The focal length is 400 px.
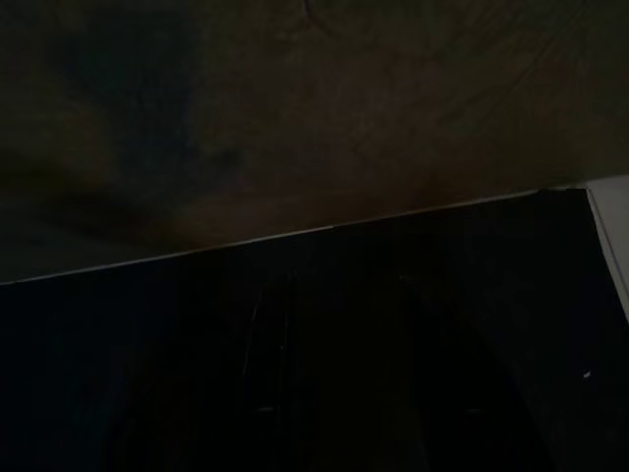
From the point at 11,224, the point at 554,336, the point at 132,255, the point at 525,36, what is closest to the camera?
the point at 525,36

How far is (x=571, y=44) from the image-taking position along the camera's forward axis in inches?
11.12

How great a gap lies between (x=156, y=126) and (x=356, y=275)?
53.4cm

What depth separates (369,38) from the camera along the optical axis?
0.237m

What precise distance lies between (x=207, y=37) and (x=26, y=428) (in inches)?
30.48

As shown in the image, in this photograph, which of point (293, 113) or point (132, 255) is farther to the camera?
point (132, 255)

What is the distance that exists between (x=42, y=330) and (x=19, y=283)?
0.099 metres

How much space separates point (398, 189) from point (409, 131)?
19.8 cm

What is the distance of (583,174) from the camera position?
709mm

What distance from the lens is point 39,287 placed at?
2.420ft

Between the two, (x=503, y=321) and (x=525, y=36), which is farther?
(x=503, y=321)

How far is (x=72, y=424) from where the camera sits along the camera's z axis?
2.229 feet

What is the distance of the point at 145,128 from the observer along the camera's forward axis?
286mm

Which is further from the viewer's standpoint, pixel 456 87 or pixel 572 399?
pixel 572 399

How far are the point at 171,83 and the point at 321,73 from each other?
0.311ft

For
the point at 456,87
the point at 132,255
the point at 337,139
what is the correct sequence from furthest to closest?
the point at 132,255 > the point at 337,139 > the point at 456,87

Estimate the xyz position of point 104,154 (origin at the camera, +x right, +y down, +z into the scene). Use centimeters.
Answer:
(-16.4, -5.8, 31.1)

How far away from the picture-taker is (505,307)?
2.470ft

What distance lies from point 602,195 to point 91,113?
915 millimetres

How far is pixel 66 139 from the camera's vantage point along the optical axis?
280mm

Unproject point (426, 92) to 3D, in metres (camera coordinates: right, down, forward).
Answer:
(0.087, -0.106, 0.309)

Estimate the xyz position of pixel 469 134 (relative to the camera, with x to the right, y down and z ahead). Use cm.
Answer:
(15.9, -9.7, 40.7)

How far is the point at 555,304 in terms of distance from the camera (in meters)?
0.758
